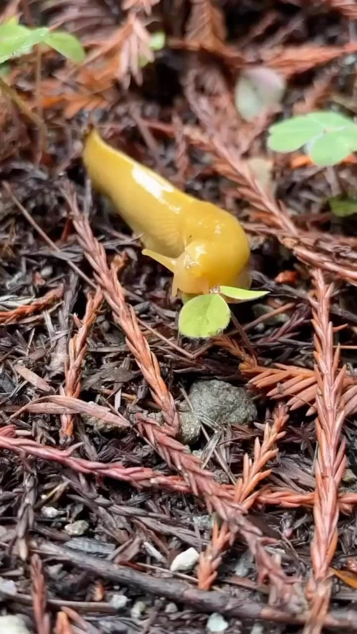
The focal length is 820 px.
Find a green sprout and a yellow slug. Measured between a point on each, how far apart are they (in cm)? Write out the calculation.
Green sprout: at (211, 311), depth ≈ 20.3 cm
Yellow slug: at (171, 222), depth ≈ 23.8 cm
Offset in the image plane ≈ 2.8 cm
Depth offset = 23.8 - 20.3 = 3.5 cm
Straight-line distance = sqrt(offset in the image plane^2 + depth offset^2) = sqrt(2.8^2 + 3.5^2) = 4.5 cm
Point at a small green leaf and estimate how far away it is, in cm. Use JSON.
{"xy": [258, 91], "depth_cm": 28.4}
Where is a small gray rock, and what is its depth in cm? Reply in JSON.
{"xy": [222, 402], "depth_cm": 20.3}
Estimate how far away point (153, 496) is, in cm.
18.6
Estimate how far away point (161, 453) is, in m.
0.187
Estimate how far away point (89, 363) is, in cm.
21.1
